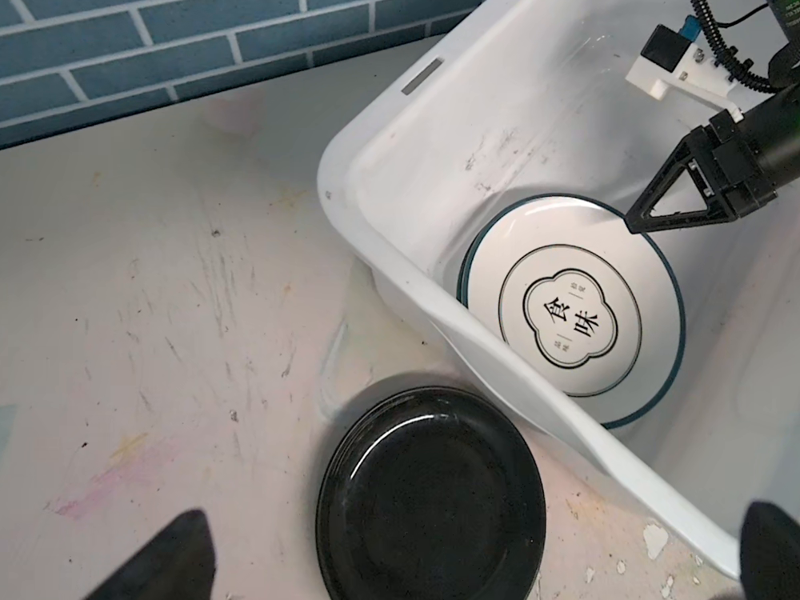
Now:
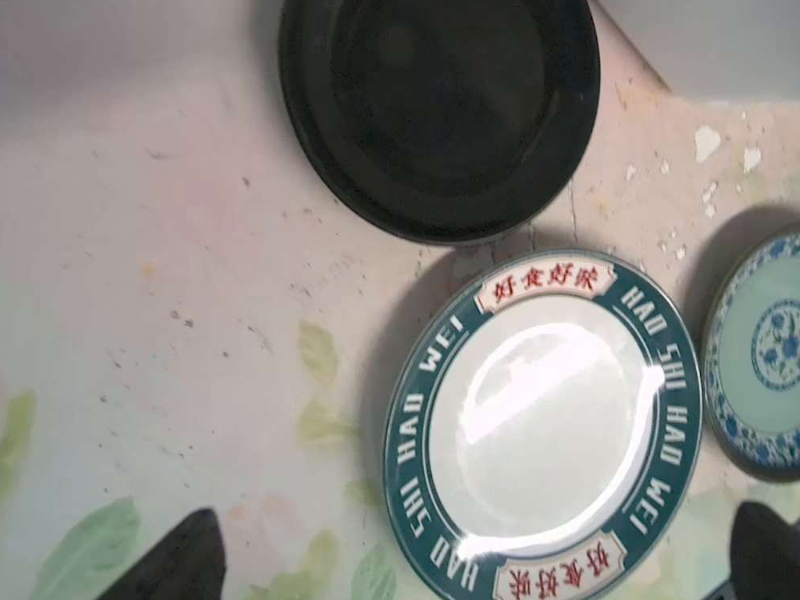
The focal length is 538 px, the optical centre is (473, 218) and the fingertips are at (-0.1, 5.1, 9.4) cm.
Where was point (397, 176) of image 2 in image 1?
out of view
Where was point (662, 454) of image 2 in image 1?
out of view
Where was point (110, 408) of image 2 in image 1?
out of view
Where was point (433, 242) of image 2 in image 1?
out of view
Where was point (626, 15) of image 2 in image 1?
[559, 452]
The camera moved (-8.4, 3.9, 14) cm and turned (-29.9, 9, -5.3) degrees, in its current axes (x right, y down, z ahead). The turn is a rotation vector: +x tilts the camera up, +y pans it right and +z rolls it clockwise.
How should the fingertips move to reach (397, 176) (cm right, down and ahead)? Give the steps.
Same point in image 1: out of view, so can't triangulate
Depth by eye ≈ 24.1 cm
Right of the camera ≈ -3.4 cm
Down from the camera ≈ -1.7 cm
Offset = (right, down, depth) - fingertips = (-3.4, -1.7, 24.1) - (-0.1, 5.1, 9.4) = (-3.3, -6.8, 14.7) cm
Between the fingers? no
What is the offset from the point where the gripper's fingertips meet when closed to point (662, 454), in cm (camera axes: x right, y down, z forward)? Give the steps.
Same point in image 1: out of view, so can't triangulate
Depth by eye ≈ 30.4 cm
Right of the camera ≈ 10.7 cm
Down from the camera ≈ 12.4 cm
Offset = (right, down, depth) - fingertips = (10.7, 12.4, 30.4) - (-0.1, 5.1, 9.4) = (10.8, 7.3, 21.0) cm
Between the fingers? no
